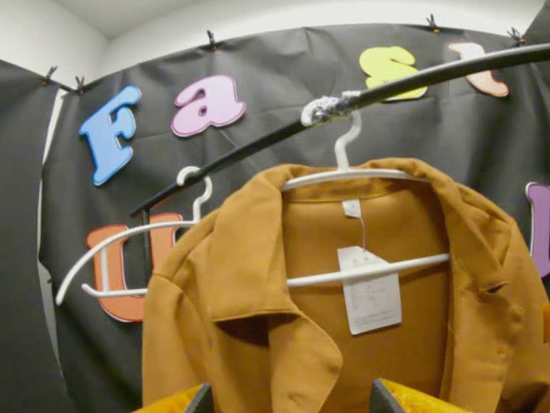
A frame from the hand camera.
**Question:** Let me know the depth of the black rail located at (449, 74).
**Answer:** Close to 0.203 m.

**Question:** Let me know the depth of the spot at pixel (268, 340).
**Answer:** Close to 0.206 m.

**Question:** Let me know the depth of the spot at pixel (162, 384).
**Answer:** Close to 0.195 m.

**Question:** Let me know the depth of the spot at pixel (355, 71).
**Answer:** Close to 0.785 m.

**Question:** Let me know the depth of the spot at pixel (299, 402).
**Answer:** Close to 0.169 m.

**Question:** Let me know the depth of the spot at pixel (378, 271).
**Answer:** Close to 0.238 m.

